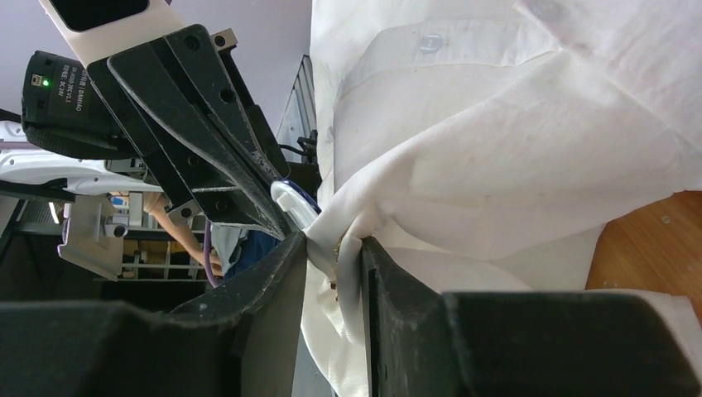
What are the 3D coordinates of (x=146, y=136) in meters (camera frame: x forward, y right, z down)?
(0.188, -0.107, -0.032)

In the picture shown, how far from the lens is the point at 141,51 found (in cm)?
17.0

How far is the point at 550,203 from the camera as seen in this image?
0.494 ft

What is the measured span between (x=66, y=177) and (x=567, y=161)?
1.665 feet

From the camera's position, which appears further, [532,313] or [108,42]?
[108,42]

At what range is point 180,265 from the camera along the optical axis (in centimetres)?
455.5

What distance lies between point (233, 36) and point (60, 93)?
11.7 cm

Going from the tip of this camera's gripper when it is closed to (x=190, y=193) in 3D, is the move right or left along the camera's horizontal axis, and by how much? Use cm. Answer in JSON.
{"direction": "left", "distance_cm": 8.8}

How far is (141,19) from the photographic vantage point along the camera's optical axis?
18.7 cm

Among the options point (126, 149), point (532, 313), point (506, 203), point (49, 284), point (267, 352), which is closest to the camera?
point (532, 313)

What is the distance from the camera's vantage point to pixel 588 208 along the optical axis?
5.90 inches

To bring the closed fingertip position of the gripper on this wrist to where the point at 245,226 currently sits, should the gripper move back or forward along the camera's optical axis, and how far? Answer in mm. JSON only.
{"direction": "forward", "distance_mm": 44}

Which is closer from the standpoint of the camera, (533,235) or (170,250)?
(533,235)

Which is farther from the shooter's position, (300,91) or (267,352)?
(300,91)

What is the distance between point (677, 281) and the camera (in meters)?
0.15

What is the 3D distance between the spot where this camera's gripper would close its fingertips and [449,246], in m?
0.05

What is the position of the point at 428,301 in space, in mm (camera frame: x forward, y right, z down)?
(79, 18, 23)

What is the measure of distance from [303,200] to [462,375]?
0.401 ft

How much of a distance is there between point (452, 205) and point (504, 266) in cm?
5.3

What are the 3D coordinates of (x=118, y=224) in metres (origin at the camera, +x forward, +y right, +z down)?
(0.869, -0.564, 0.069)

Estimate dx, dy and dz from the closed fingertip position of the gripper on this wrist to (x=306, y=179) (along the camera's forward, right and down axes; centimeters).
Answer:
(35.4, -5.2, -4.3)

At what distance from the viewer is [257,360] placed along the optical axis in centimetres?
7.0

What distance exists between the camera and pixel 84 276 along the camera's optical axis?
4.39 metres

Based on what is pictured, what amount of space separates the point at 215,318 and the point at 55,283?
17.039ft

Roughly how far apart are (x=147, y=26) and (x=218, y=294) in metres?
0.17

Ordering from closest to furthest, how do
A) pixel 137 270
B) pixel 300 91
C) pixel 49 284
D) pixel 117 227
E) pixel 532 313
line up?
1. pixel 532 313
2. pixel 300 91
3. pixel 117 227
4. pixel 49 284
5. pixel 137 270

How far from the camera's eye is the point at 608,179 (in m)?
0.14
